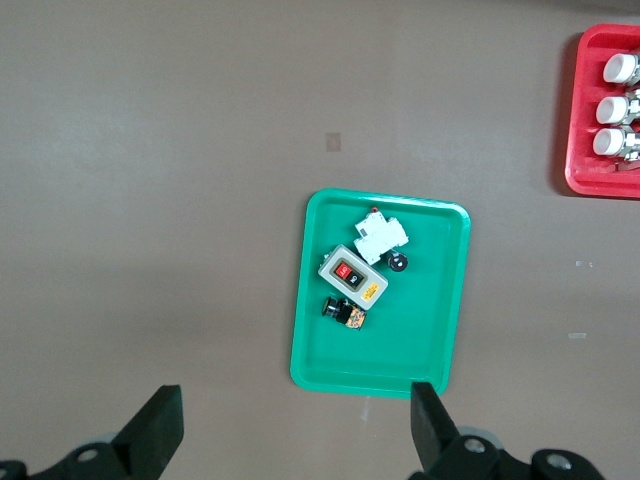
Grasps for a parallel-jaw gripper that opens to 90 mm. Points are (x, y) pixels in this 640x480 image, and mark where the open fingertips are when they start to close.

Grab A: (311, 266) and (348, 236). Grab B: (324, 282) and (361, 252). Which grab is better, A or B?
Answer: B

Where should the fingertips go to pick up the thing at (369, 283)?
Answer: [[336, 293], [367, 255]]

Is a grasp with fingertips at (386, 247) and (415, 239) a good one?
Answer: No

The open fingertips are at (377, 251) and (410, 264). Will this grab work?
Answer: Yes

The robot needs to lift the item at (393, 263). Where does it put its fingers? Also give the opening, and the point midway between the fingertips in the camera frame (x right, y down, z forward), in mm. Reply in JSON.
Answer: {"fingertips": [[385, 272], [402, 246]], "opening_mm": 49, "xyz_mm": [114, 24, 626]}

